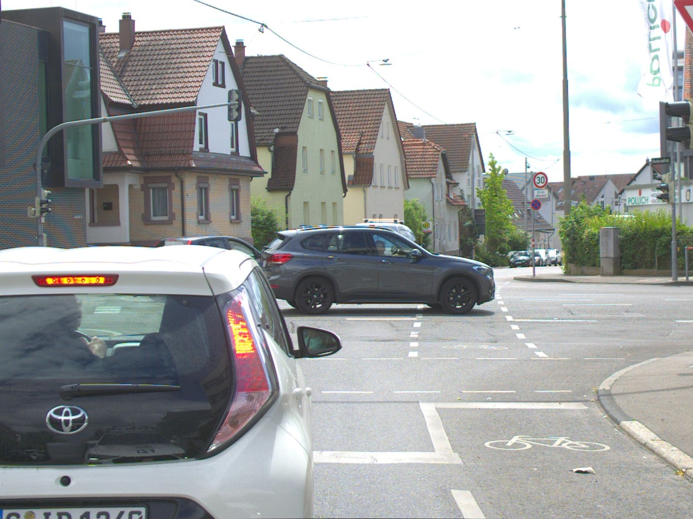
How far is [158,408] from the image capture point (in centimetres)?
480

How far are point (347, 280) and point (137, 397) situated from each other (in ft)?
71.9

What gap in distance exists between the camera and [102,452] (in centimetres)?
480

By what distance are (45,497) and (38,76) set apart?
46.6m

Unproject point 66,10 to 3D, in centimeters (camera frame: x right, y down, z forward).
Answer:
(-977, -864, 5174)

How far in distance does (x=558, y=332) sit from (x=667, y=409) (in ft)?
37.0

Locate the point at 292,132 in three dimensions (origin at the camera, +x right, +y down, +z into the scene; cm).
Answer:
(-276, -642, 7558)

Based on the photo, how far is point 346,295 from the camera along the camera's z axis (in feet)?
88.0

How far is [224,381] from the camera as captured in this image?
494 centimetres

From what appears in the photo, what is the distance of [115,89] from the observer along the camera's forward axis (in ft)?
201

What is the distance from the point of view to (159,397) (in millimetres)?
4872

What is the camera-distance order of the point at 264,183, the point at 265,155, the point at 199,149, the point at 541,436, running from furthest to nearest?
1. the point at 264,183
2. the point at 265,155
3. the point at 199,149
4. the point at 541,436

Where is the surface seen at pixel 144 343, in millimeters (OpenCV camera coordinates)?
(-685, 283, 5047)

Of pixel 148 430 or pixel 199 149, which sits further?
pixel 199 149

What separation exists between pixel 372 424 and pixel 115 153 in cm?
4369

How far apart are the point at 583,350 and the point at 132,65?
4776 centimetres

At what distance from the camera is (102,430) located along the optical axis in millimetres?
4793

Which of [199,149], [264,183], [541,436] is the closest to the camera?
[541,436]

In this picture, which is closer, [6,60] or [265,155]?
[6,60]

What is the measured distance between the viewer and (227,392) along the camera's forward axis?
16.2 feet

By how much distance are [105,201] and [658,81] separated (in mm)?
23202

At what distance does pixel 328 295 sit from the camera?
88.0 feet

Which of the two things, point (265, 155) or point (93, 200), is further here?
point (265, 155)
